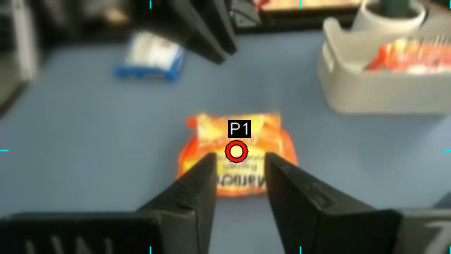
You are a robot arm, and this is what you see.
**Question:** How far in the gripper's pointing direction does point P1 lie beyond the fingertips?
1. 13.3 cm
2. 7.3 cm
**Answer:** 1. 13.3 cm

